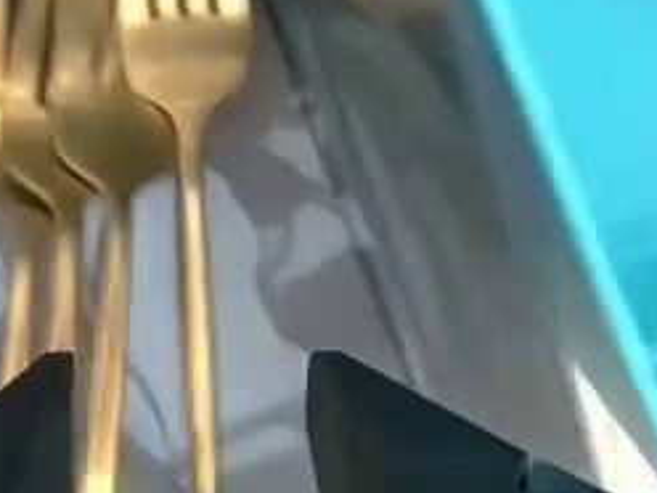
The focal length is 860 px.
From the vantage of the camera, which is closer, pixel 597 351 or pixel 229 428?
pixel 597 351

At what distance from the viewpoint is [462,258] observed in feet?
0.619

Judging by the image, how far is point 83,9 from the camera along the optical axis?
130mm

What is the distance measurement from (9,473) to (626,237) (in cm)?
16.3

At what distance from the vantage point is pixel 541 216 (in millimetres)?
111

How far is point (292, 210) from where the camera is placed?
184mm

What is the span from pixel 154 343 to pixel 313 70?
6.9 centimetres

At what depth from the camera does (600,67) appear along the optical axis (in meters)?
0.186

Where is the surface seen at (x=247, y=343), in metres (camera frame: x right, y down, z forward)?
(-0.019, 0.022, 0.194)

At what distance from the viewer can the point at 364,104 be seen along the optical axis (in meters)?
0.175

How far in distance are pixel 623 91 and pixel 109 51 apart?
0.357 feet

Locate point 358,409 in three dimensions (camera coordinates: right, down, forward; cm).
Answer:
(0.3, 1.7, 9.2)

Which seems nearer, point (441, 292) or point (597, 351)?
point (597, 351)

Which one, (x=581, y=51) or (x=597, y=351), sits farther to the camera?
(x=581, y=51)

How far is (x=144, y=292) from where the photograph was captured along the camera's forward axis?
183 mm

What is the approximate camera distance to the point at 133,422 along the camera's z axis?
0.643 ft

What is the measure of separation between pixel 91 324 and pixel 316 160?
0.061 metres

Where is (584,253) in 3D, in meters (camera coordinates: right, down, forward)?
(0.028, 0.001, 0.108)

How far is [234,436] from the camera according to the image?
20.3 centimetres

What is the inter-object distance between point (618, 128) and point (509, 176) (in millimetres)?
90

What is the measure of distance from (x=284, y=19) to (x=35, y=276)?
0.068m
